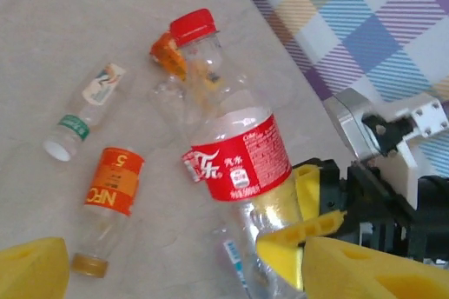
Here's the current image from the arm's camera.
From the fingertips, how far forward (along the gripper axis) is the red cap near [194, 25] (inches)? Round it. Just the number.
7
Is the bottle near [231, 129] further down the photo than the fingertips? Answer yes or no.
No.
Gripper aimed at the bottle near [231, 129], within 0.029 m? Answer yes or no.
No.
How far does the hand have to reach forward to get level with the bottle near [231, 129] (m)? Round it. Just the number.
0.13
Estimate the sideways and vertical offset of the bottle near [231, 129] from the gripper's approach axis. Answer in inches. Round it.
1 right, then 1 down
